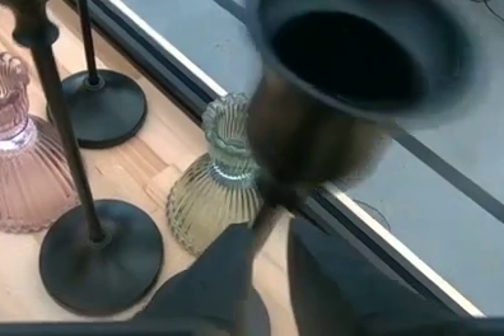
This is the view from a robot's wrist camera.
### Which way is the slim black stemmed candle holder @ <106, 105> from the gripper, left or right?
Left

### The thin black stem @ <84, 24>, relative to the gripper: left side or right side?
Left

### What's the remaining forward stroke to the thin black stem @ <84, 24>?
About 15.3 cm

### Forward gap along the gripper's pointing direction between gripper tips and the slim black stemmed candle holder @ <106, 105>?
About 19.1 cm

